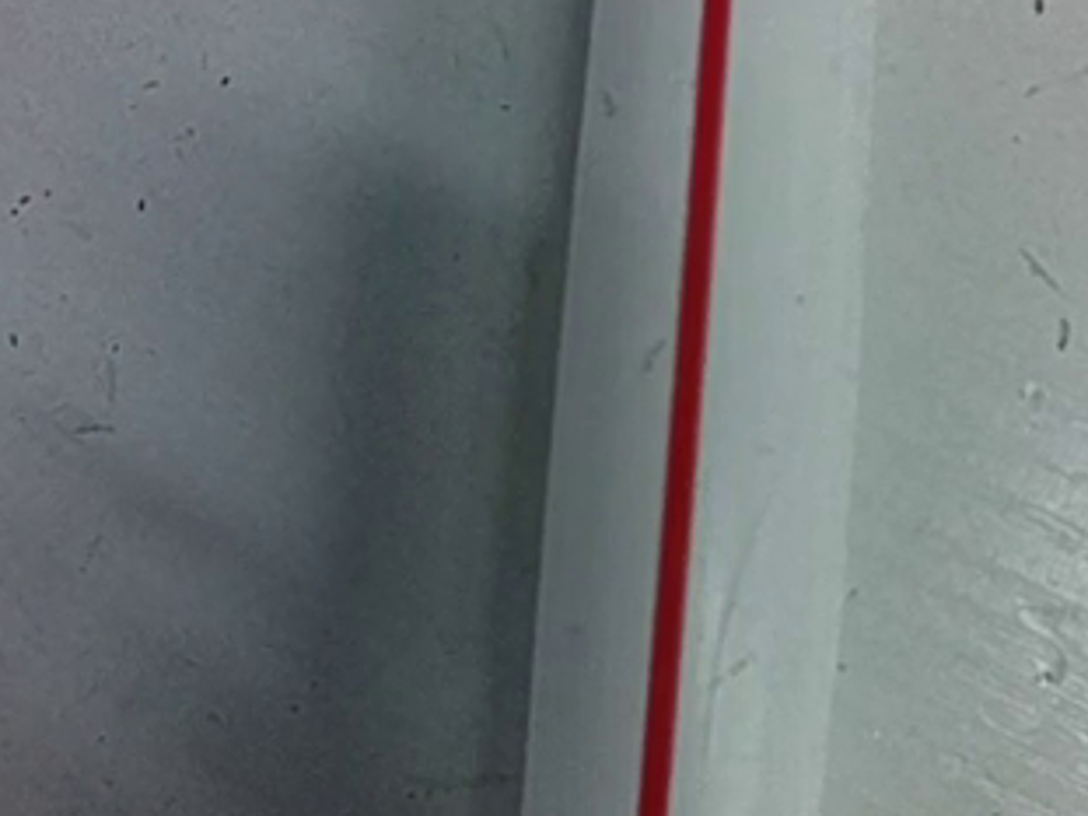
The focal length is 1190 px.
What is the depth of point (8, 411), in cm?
12.5
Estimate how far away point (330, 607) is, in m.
0.116
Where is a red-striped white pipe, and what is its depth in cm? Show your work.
Pixel: (708, 372)
Edges: (556, 394), (853, 417)
Apparent size = √((853 - 556)² + (417 - 394)²) = 298 px
Real size ≈ 2.8 cm
Depth = focal length · real size / apparent size = 1190 · 2.8 / 298 = 11.2 cm
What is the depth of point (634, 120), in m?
0.114
